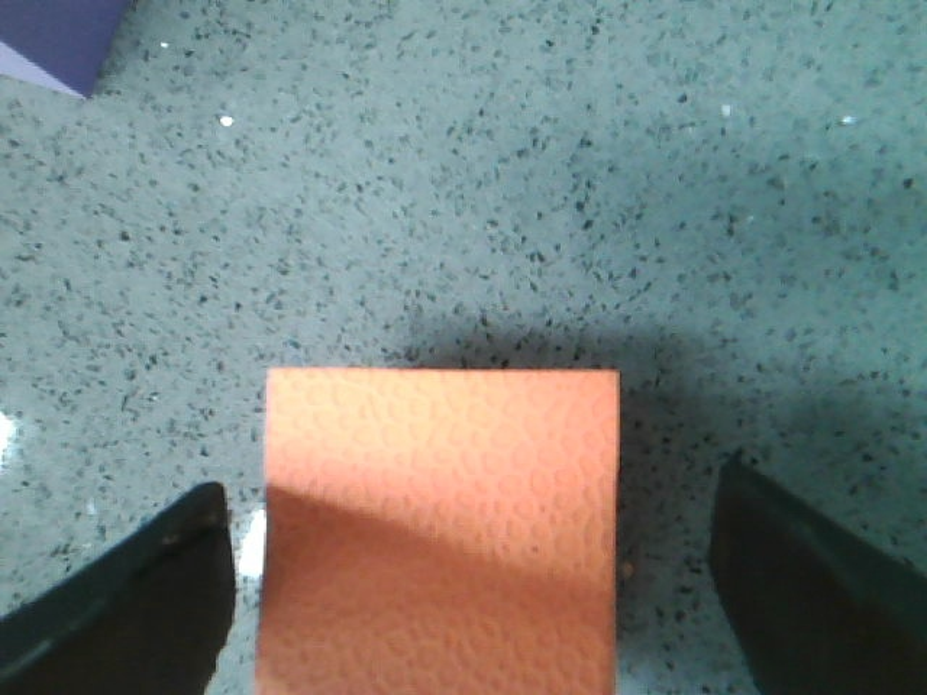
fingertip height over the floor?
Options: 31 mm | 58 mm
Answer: 58 mm
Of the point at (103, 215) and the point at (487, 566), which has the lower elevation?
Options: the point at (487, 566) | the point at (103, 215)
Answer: the point at (103, 215)
